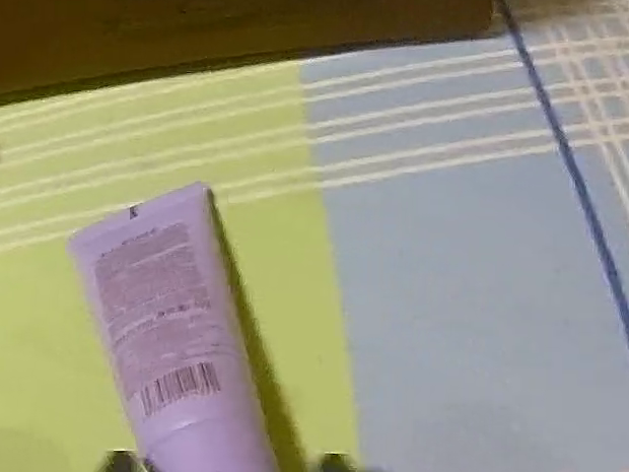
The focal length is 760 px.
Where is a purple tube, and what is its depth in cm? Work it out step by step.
Location: (183, 357)
Edge pixels: (122, 404), (251, 360)
Size in the image = √((251 − 122)² + (404 − 360)²) = 136 px
Actual size ≈ 2.9 cm
Distance from the camera = focal length × actual size / size in the image = 760 × 2.9 / 136 = 16.2 cm
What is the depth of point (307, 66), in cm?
24.7
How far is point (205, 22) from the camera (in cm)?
23.5
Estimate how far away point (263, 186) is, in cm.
22.8
